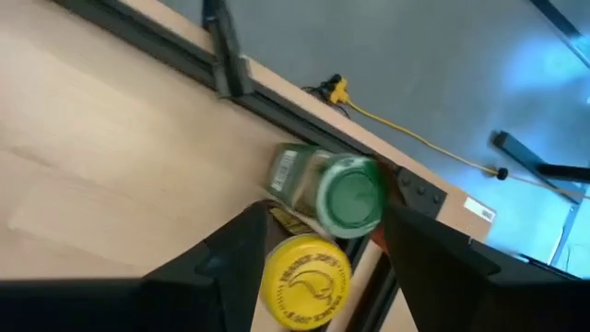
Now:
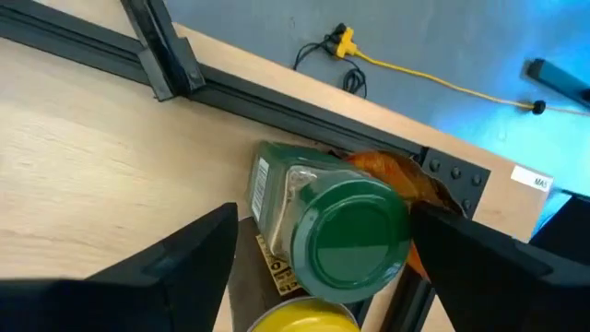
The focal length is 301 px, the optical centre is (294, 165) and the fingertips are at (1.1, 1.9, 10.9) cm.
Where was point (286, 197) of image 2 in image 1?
[309, 169]
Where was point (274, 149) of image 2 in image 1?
[297, 145]
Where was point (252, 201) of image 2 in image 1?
[272, 181]
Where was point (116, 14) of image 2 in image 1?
[199, 35]
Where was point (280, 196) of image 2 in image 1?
[305, 169]
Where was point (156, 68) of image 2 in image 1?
[223, 76]
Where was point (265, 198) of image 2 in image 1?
[290, 173]
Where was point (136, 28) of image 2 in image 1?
[217, 47]
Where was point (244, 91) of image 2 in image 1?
[279, 104]
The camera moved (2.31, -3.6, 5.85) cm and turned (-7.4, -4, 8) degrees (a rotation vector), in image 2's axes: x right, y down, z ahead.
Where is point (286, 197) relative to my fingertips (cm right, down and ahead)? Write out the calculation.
Match in image 1: (309, 169)
Lens distortion: small
Corrected for the turn = (309, 169) rotated by (7.4, 4, -8) degrees = (328, 126)
Shift in y = 126 - 197 = -71 px
Pixels from centre = 126 - 165 = -39 px
Depth = (focal length * move down - pixels from centre * move ahead) / shift = (301 * (-3.6) - (-39) * 5.85) / (-71) = (-1083.6 - (-228.15)) / (-71) = -855.45 / (-71) = 12.0 cm
Right of the camera = (x - centre x) * depth / focal length = (286 - 294) * 12.0 / 301 = -0.3 cm
Down from the camera = (y - centre y) * depth / focal length = (197 - 165) * 12.0 / 301 = 1.3 cm
From the fingertips = (right, down, depth) - fingertips = (-0.3, 1.3, 12.0) - (1.1, 1.9, 10.9) = (-1.4, -0.6, 1.1) cm
Would the fingertips close on that exact spot? maybe
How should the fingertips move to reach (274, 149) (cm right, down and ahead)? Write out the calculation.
Match in image 1: (297, 145)
Lens distortion: small
Corrected for the turn = (297, 145) rotated by (7.4, 4, -8) degrees = (313, 104)
Shift in y = 104 - 149 = -45 px
Pixels from centre = 104 - 165 = -61 px
Depth = (focal length * move down - pixels from centre * move ahead) / shift = (301 * (-3.6) - (-61) * 5.85) / (-45) = (-1083.6 - (-356.85)) / (-45) = -726.75 / (-45) = 16.1 cm
Right of the camera = (x - centre x) * depth / focal length = (274 - 294) * 16.1 / 301 = -1.1 cm
Down from the camera = (y - centre y) * depth / focal length = (149 - 165) * 16.1 / 301 = -0.9 cm
From the fingertips = (right, down, depth) - fingertips = (-1.1, -0.9, 16.1) - (1.1, 1.9, 10.9) = (-2.2, -2.8, 5.2) cm
Would the fingertips close on that exact spot? no
